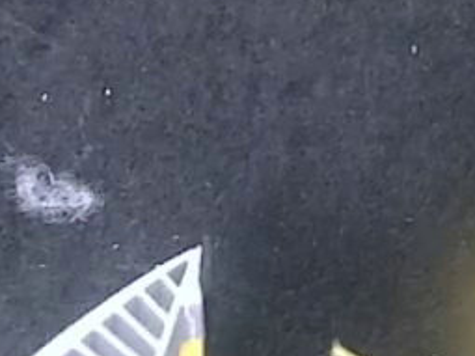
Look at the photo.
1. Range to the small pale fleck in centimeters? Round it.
14 cm
